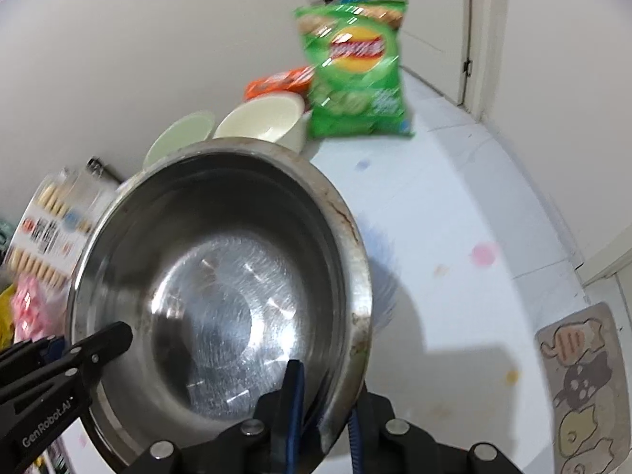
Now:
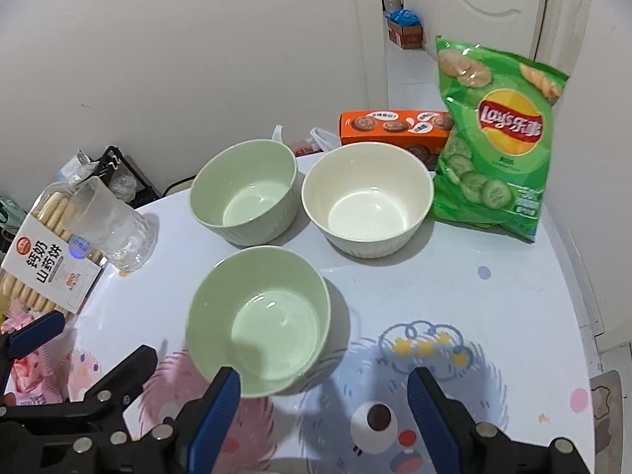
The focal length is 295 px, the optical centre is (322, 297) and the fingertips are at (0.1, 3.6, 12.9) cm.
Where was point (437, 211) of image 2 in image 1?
[320, 130]
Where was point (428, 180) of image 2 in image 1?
[294, 106]
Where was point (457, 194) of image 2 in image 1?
[327, 112]
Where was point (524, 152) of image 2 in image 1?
[372, 66]
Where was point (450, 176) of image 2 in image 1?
[320, 101]
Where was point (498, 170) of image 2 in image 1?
[351, 86]
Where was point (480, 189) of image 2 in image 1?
[341, 103]
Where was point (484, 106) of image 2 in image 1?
[332, 45]
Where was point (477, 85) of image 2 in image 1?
[325, 32]
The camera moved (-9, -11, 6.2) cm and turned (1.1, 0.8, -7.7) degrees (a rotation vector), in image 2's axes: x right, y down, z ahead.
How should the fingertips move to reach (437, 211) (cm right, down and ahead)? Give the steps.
In image 1: (320, 130)
Lens distortion: too large to triangulate
Estimated depth: about 25.6 cm
Right of the camera: about 11.0 cm
Down from the camera: about -8.1 cm
From the fingertips = (right, down, depth) - fingertips = (11.0, -8.1, 25.6) - (0.1, 3.6, 12.9) = (10.9, -11.7, 12.7) cm
Between the fingers? no
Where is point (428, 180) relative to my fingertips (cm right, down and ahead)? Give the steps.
In image 1: (294, 106)
Lens distortion: too large to triangulate
Estimated depth: about 22.1 cm
Right of the camera: about 8.9 cm
Down from the camera: about -9.7 cm
From the fingertips = (right, down, depth) - fingertips = (8.9, -9.7, 22.1) - (0.1, 3.6, 12.9) = (8.8, -13.3, 9.2) cm
Between the fingers? no
